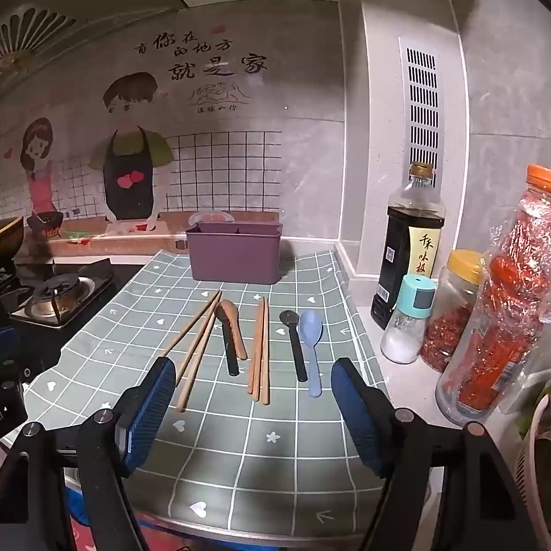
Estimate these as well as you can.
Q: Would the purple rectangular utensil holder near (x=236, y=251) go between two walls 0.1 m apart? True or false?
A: False
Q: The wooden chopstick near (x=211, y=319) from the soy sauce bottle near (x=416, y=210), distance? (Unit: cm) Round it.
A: 35 cm
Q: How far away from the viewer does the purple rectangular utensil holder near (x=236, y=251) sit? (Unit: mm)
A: Maybe 522 mm.
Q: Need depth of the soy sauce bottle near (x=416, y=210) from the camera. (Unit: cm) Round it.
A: Estimated at 31 cm.
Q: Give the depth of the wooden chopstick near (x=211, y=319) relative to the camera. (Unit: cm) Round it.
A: 43 cm from the camera.
